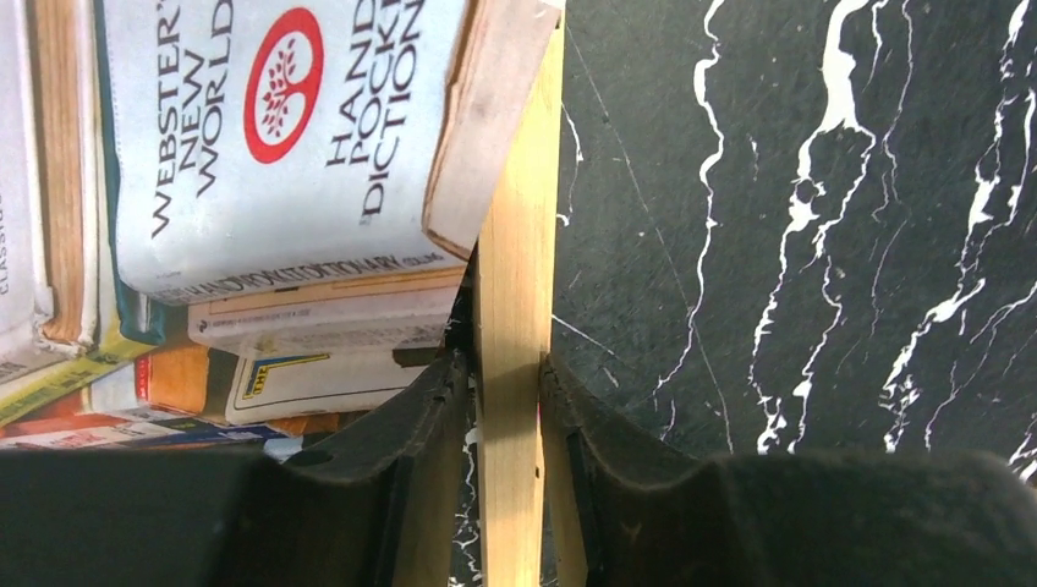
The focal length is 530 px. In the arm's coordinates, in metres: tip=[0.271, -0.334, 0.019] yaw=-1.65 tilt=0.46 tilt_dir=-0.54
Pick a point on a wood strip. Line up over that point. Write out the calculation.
Wood strip: pixel (516, 239)
Spot straight below the gripper: (500, 361)
Offset right in the image ≈ 0.001 m
Offset up in the image ≈ 0.041 m
Image right, in the arm's axes = (cos(yaw), sin(yaw)) = (cos(-1.65), sin(-1.65)) = (-0.079, -0.997)
Image up, in the arm's axes = (-sin(yaw), cos(yaw)) = (0.997, -0.079)
Move = offset right * image right + offset up * image up = 0.001 * (-0.079, -0.997) + 0.041 * (0.997, -0.079) = (0.041, -0.004) m
Target = tip + move = (0.271, -0.334) + (0.041, -0.004) = (0.312, -0.338) m
Length of the move = sqrt(0.041^2 + (-0.004)^2) = 0.041 m
Lined up already (within 0.02 m)? 0.041 >= 0.02, so no
